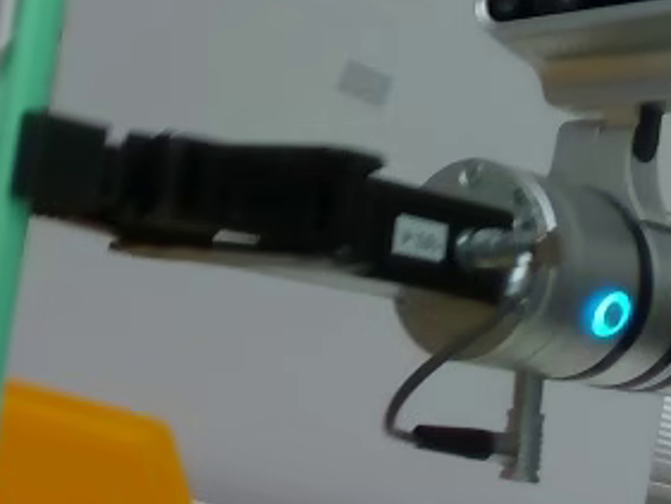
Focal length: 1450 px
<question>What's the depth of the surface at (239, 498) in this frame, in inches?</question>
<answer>I'd say 35.2in.</answer>
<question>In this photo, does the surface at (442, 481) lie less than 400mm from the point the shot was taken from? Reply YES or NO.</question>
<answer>NO</answer>
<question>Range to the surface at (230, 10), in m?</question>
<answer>Roughly 0.882m.</answer>
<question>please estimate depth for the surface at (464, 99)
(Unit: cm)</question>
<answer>The depth is 85.6cm.</answer>
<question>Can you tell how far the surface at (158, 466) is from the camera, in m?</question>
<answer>Close to 0.511m.</answer>
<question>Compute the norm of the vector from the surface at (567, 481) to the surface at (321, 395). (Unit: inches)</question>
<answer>5.9in</answer>
